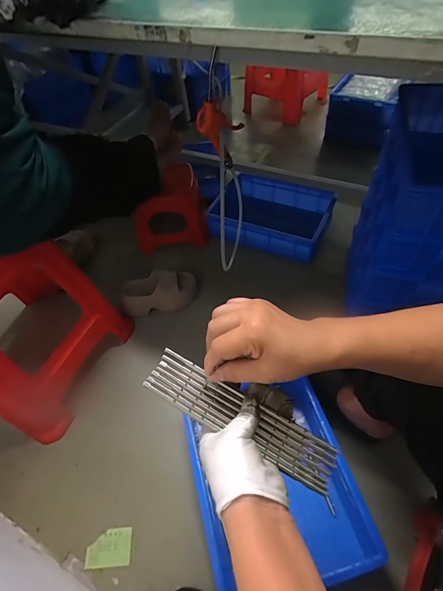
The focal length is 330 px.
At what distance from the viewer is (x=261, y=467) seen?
11.23 inches

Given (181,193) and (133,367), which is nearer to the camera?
(133,367)

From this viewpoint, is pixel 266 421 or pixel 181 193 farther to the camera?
pixel 181 193

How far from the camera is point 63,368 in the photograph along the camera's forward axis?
78.5 centimetres

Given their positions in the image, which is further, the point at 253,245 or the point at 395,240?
the point at 253,245

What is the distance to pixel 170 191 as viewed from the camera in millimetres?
1137

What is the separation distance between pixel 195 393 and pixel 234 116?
217.8cm

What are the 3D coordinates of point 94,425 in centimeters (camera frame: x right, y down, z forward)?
(-32.9, 33.6, 83.9)

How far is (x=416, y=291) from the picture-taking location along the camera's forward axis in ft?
2.216

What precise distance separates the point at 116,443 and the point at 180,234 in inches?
27.35

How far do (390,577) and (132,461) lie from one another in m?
0.579

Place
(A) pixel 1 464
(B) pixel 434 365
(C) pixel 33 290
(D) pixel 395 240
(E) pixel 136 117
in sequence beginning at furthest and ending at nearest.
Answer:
(E) pixel 136 117 → (C) pixel 33 290 → (A) pixel 1 464 → (D) pixel 395 240 → (B) pixel 434 365

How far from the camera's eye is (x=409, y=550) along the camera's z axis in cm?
64.1

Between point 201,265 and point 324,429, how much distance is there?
619 mm

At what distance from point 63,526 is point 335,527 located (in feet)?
1.909

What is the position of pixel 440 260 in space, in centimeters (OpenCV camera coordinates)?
(40.3, -6.5, 60.0)

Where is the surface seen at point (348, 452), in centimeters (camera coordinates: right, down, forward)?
(29.4, 36.4, 75.3)

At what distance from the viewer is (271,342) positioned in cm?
29.7

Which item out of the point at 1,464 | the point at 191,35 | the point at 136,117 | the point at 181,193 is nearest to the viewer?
the point at 191,35

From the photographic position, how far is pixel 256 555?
0.244m

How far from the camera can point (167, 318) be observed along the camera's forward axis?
1.003 metres

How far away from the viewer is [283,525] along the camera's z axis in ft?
0.880

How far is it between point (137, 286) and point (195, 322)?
0.204m
